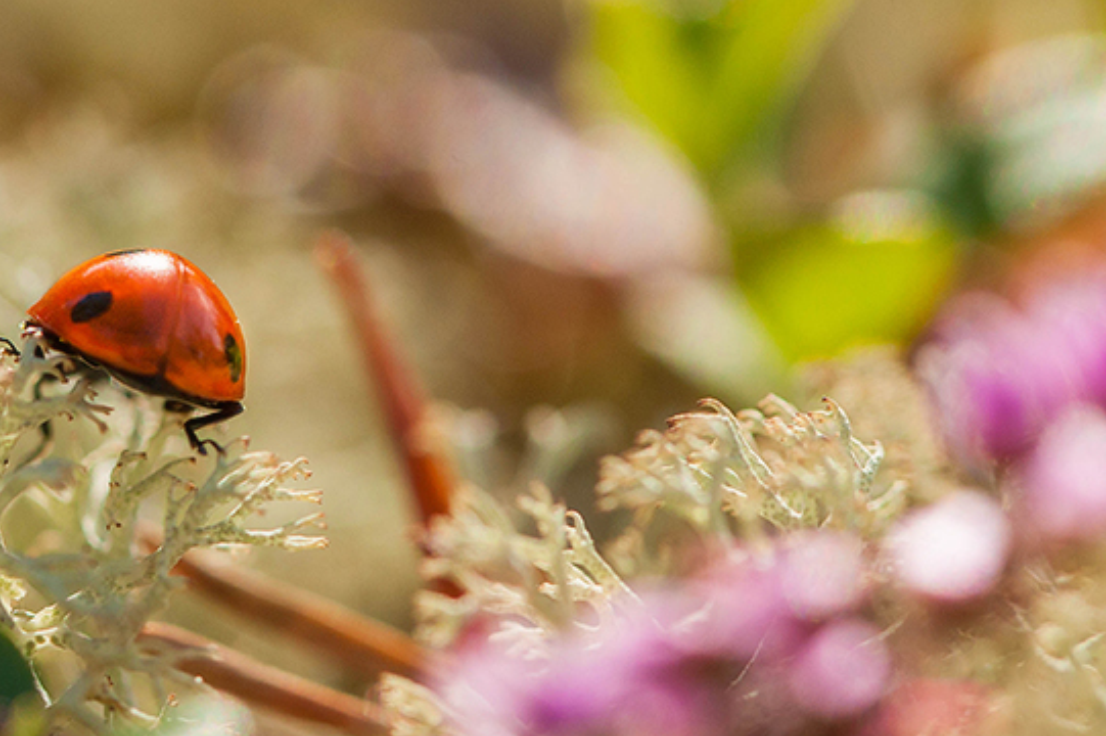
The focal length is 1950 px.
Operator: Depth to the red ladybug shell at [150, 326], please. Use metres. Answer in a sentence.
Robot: The distance from the camera to the red ladybug shell at [150, 326] is 0.063 m.
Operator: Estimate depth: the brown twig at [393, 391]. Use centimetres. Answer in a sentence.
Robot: From the viewpoint of this photo, the brown twig at [393, 391] is 6.8 cm away.
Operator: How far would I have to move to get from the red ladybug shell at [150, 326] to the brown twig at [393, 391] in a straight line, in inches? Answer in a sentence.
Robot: Going straight from the red ladybug shell at [150, 326] to the brown twig at [393, 391] covers 0.4 in.
